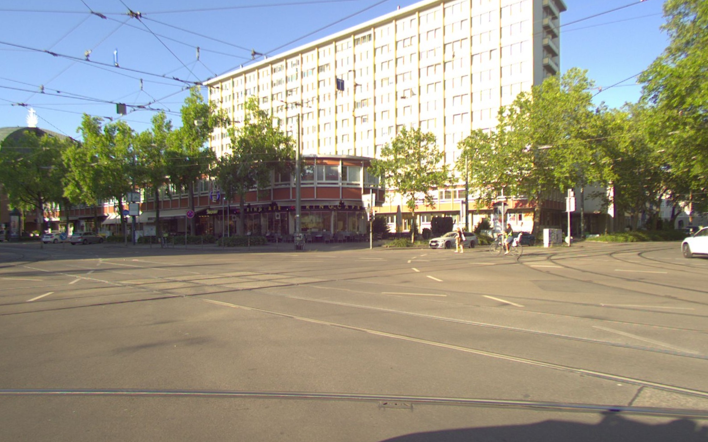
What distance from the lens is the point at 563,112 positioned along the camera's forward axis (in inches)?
1714

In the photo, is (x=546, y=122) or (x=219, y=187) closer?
(x=546, y=122)

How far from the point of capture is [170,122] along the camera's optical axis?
45.3 meters

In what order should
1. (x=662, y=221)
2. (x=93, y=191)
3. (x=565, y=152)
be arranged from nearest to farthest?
(x=565, y=152) < (x=662, y=221) < (x=93, y=191)

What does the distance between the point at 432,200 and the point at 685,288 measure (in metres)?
66.2

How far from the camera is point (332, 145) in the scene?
41.4 m

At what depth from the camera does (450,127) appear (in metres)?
70.7

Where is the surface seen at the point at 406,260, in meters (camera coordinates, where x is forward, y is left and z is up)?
(10.71, -1.24, -0.91)

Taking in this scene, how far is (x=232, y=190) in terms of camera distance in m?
47.3

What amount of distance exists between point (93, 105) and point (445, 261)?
67.4 metres

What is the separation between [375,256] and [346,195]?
32934 millimetres

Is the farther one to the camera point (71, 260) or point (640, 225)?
point (640, 225)

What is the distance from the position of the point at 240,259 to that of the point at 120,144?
170 feet

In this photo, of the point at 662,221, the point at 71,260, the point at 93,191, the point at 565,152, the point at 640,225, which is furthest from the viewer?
the point at 93,191

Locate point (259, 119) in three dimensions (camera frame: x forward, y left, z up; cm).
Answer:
(4138, 882, 919)

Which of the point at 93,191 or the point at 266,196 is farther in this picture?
the point at 93,191

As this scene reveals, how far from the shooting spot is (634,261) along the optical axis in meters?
10.8

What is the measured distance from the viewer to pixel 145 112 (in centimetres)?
4897

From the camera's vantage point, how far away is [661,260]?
1098 centimetres

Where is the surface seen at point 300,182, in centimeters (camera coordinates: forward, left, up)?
(3449, 419, 289)

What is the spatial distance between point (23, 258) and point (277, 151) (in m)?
30.7

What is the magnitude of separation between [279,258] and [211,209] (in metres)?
46.5

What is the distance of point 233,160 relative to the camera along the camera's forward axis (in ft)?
129
